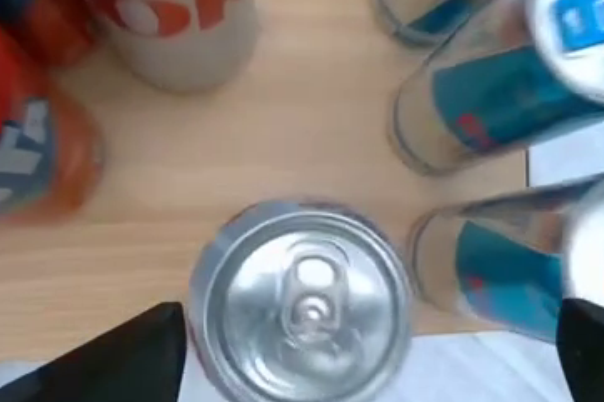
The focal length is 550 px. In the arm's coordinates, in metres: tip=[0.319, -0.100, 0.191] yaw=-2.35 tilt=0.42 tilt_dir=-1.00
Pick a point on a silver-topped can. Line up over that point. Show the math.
Silver-topped can: at (307, 307)
Spot straight below the gripper: (309, 298)
Gap right in the picture ≈ -0.011 m
Gap up in the picture ≈ 0.004 m
Picture right, in the arm's axes = (cos(yaw), sin(yaw)) = (cos(-2.35), sin(-2.35)) = (-0.703, -0.711)
Picture up, in the arm's axes = (-sin(yaw), cos(yaw)) = (0.711, -0.703)
Move = gap right · picture right + gap up · picture up = -0.011 · (-0.703, -0.711) + 0.004 · (0.711, -0.703) = (0.011, 0.005) m
Goal = tip + move = (0.319, -0.100) + (0.011, 0.005) = (0.330, -0.095) m
Distance to move = √(0.011² + 0.005²) = 0.012 m
Lined up before the move (within 0.02 m)? 0.012 < 0.02, so yes
